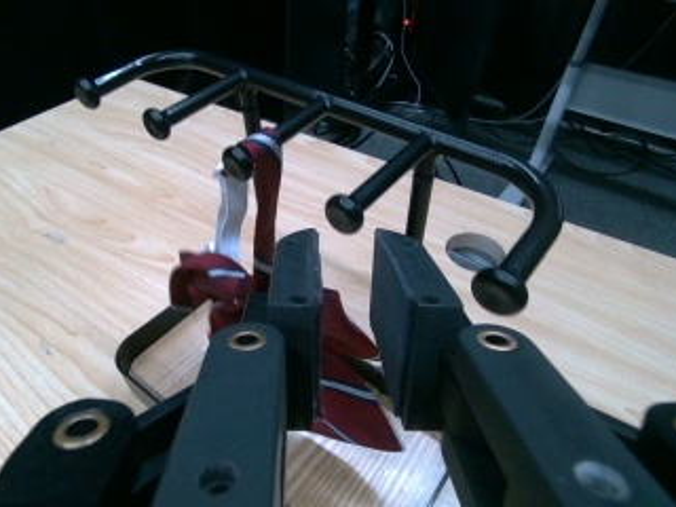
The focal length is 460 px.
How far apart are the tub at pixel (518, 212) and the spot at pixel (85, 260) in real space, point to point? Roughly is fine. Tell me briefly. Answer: I don't see any tub in this image.
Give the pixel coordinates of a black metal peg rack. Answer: (410, 144)
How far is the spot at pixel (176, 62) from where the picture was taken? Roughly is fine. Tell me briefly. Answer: The spot at pixel (176, 62) has a depth from the camera of 0.21 metres.
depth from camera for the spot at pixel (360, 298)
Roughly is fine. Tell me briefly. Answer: From the viewpoint of this photo, the spot at pixel (360, 298) is 0.36 metres away.
